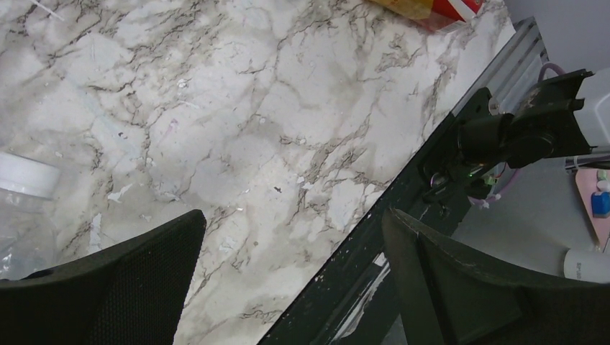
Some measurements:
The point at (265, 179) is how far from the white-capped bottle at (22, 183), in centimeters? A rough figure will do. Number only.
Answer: 17
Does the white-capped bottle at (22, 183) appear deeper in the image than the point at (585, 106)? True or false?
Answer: False
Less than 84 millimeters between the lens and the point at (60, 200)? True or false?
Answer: False
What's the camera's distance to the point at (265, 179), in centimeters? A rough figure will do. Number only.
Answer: 29
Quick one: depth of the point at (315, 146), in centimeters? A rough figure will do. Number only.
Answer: 32
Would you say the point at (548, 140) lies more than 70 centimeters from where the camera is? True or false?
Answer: False
